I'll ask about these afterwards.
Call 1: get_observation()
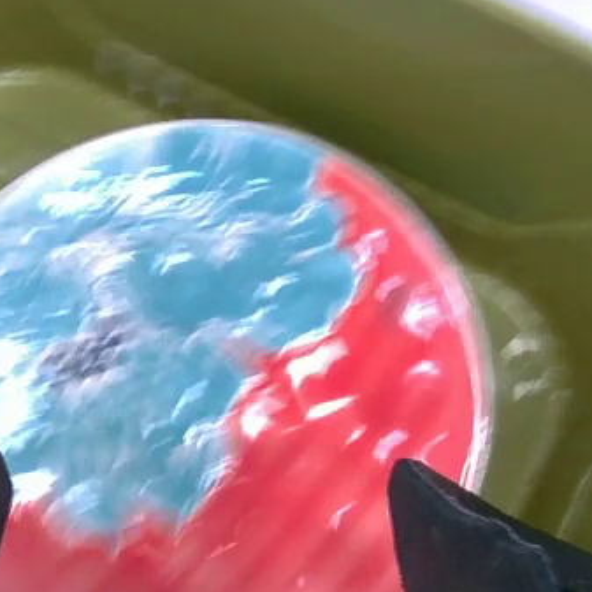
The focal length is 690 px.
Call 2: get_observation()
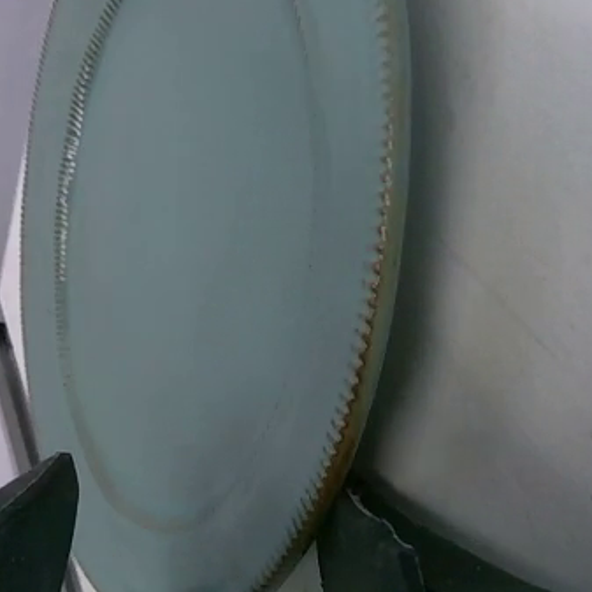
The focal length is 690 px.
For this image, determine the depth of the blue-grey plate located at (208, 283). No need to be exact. 17 cm
